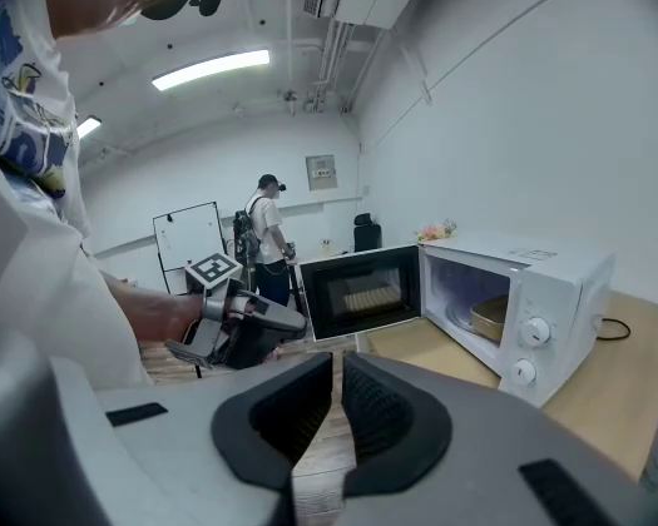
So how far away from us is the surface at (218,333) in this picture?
Close to 20.7 centimetres.
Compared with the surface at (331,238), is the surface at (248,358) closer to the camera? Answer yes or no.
yes
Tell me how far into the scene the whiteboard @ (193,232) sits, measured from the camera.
Its depth is about 251.1 centimetres.
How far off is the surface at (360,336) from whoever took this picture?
That's 83.3 centimetres.
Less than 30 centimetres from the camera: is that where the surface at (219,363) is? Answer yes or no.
yes
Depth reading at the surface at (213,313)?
21.0 centimetres from the camera.
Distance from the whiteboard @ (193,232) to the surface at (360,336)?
Looks like 286.7 centimetres.
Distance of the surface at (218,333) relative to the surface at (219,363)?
Close to 4.8 centimetres.
